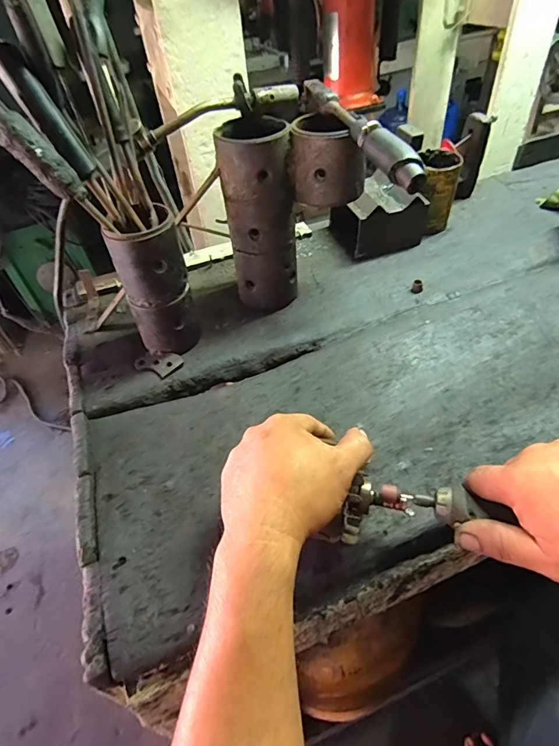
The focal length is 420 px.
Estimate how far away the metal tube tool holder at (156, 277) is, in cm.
53.7
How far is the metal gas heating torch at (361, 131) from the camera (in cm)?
44.8
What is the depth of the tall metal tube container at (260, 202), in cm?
57.2
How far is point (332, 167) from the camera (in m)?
0.466
